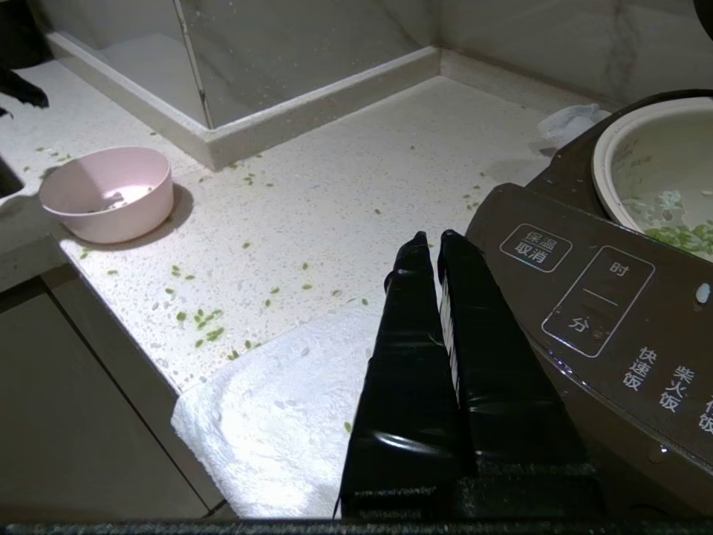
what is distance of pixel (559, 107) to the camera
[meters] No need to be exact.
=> Its depth is about 0.58 m.
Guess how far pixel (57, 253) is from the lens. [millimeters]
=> The camera is 518 mm from pixel (57, 253).
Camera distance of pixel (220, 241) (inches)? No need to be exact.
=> I'd say 17 in.
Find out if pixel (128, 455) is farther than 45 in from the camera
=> No
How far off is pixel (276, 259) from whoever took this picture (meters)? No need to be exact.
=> Somewhere near 0.41 m.
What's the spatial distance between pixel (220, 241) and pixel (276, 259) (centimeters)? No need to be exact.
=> About 6 cm apart.
